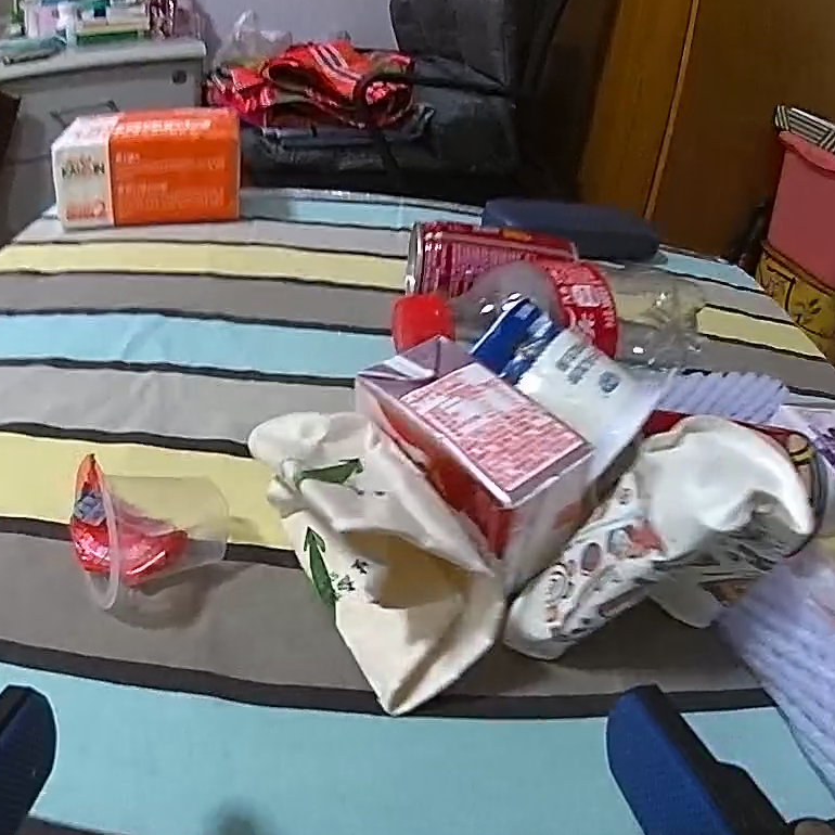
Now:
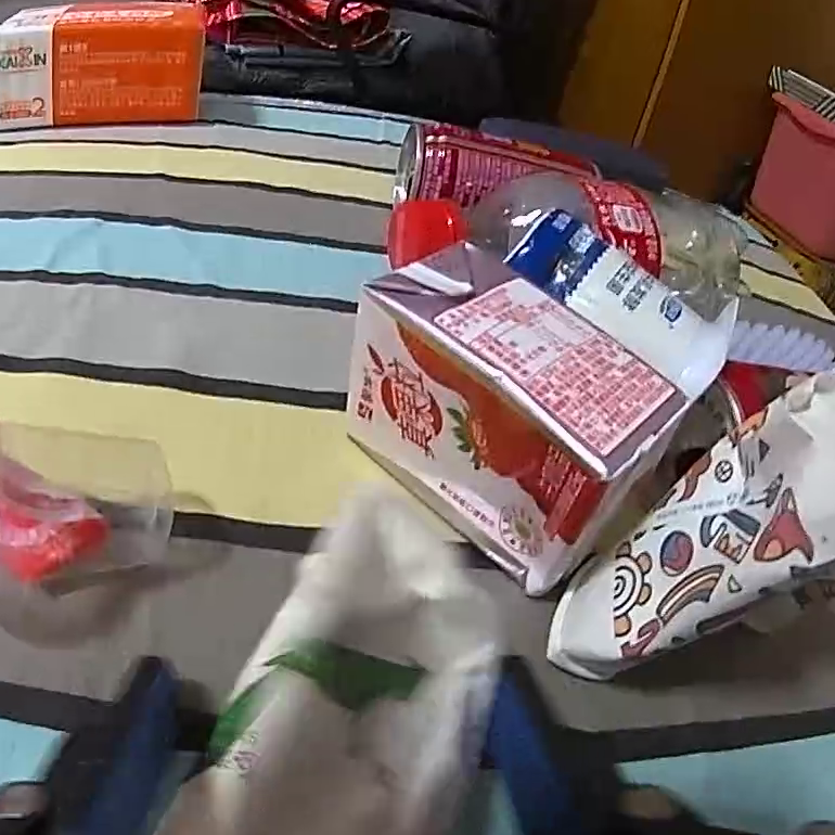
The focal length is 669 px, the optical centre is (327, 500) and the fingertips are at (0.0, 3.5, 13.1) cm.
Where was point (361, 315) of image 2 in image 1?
[357, 395]
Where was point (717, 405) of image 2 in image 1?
[641, 447]
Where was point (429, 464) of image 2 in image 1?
[414, 501]
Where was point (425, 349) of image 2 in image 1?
[396, 419]
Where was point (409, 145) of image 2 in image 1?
[413, 242]
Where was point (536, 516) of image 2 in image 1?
[481, 538]
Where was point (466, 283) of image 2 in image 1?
[430, 370]
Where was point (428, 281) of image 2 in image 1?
[403, 369]
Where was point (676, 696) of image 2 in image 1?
[615, 675]
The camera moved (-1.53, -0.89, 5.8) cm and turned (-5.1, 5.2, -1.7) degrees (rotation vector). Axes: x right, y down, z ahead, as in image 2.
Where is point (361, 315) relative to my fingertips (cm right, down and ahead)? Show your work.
Match in image 1: (357, 395)
Lens distortion: small
Without the rotation = (357, 395) rotated by (5.1, -5.2, 1.7) degrees = (300, 333)
Parallax in x = 300 - 361 = -61 px
Pixels from centre = 300 - 327 = -27 px
Depth = (focal length * move right - pixels from centre * move ahead) / parallax = (669 * (-1.53) - (-27) * 5.8) / (-61) = (-1023.57 - (-156.6)) / (-61) = -866.97 / (-61) = 14.2 cm
Right of the camera = (x - centre x) * depth / focal length = (361 - 327) * 14.2 / 669 = 0.7 cm
Down from the camera = (y - centre y) * depth / focal length = (315 - 500) * 14.2 / 669 = -3.9 cm
Offset = (right, down, depth) - fingertips = (0.7, -3.9, 14.2) - (0.0, 3.5, 13.1) = (0.7, -7.4, 1.1) cm
Is that point where the fingertips would close? no
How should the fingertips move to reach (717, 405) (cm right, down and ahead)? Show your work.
Match in image 1: (641, 447)
Lens distortion: too large to triangulate
Depth ≈ 15.0 cm
Right of the camera ≈ 10.1 cm
Down from the camera ≈ -2.5 cm
Offset = (right, down, depth) - fingertips = (10.1, -2.5, 15.0) - (0.0, 3.5, 13.1) = (10.1, -6.0, 1.9) cm
Is that point where the fingertips would close? no
